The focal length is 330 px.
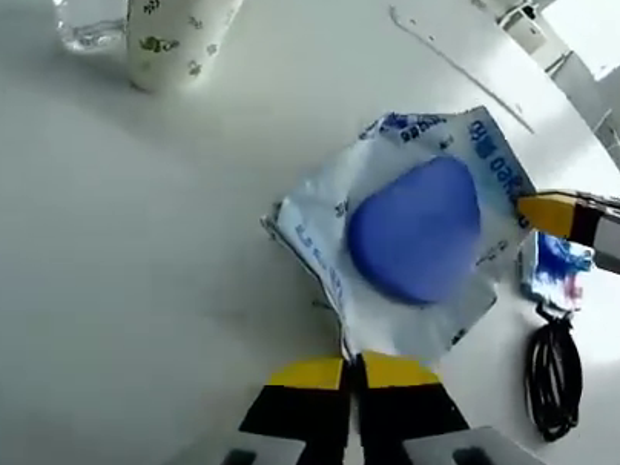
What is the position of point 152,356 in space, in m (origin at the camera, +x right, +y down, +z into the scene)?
(-0.063, 0.049, 0.110)

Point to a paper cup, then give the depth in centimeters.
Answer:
[184,6], 10.1 centimeters

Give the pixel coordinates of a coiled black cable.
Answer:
(556, 375)

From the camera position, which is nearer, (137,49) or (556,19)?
(137,49)

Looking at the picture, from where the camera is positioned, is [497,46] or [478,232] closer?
[478,232]

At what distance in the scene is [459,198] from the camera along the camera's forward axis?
18.6 centimetres

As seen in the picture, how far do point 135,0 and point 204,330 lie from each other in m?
0.144

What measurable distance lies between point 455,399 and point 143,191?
7.74 inches

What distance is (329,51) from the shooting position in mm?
232

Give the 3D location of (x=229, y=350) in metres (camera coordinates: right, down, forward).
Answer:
(-0.034, 0.048, 0.124)

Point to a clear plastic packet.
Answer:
[419, 229]

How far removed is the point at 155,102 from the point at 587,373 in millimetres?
448

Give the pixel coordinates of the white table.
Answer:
[39, 244]

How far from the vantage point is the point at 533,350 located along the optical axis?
7.71 inches

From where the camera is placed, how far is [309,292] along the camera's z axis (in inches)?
5.87

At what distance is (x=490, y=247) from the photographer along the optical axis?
189mm

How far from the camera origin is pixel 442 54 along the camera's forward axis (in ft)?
1.122

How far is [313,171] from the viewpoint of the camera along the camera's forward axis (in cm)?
17.7

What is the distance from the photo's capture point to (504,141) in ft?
0.614

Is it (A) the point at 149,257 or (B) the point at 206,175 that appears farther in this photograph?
(B) the point at 206,175

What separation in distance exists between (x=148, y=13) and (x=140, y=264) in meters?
0.107

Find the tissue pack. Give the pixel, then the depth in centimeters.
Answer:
(557, 272), 25.0 centimeters
